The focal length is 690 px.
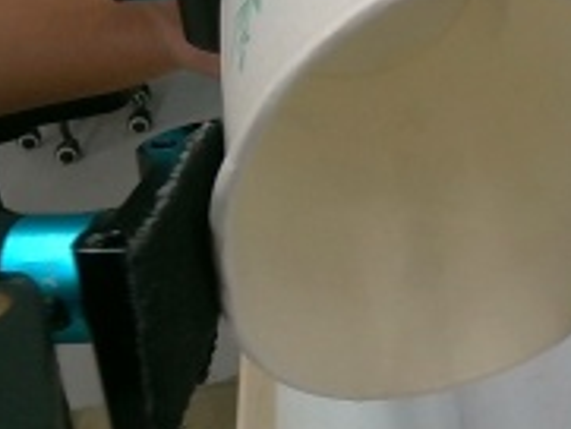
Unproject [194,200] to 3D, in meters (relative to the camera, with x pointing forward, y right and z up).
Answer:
(0.085, -0.011, 0.002)

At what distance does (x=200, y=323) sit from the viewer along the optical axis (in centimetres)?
8.8

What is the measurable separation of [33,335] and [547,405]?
0.185m

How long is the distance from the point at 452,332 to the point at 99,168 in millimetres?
1905

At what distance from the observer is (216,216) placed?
0.087m

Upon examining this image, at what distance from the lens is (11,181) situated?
1980mm

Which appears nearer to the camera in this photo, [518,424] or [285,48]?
[285,48]

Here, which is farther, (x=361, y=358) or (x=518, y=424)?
(x=518, y=424)

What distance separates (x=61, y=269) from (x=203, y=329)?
19mm

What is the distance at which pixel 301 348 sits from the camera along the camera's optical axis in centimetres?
9.6

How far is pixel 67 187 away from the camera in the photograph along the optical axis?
1882 millimetres

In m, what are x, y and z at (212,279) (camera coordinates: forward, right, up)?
(0.091, -0.009, -0.008)

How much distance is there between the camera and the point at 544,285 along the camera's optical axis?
10.2 centimetres

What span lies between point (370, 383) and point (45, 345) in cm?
5.0

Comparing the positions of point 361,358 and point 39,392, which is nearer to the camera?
point 39,392

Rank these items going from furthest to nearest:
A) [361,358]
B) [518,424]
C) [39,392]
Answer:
1. [518,424]
2. [361,358]
3. [39,392]

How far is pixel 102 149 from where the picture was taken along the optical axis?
201.9cm

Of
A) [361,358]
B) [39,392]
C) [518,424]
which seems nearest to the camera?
[39,392]

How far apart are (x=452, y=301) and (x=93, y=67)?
0.964ft

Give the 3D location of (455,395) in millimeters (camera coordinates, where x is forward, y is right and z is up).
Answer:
(223, 57, -60)

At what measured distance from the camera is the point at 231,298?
0.092 metres

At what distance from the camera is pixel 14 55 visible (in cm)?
35.7
